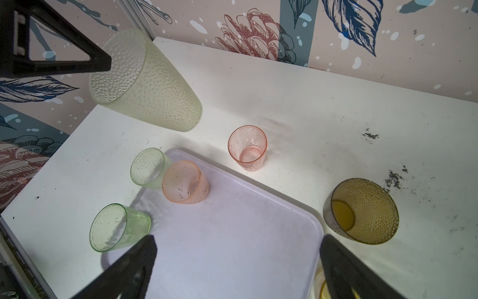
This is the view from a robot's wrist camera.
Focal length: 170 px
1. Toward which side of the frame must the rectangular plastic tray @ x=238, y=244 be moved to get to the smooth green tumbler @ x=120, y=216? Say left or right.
left
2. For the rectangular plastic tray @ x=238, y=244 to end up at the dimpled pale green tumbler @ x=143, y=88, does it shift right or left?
left
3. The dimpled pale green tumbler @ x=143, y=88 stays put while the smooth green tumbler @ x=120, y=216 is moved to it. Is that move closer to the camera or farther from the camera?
closer
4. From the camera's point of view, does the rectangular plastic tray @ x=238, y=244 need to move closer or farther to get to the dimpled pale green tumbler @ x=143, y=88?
closer
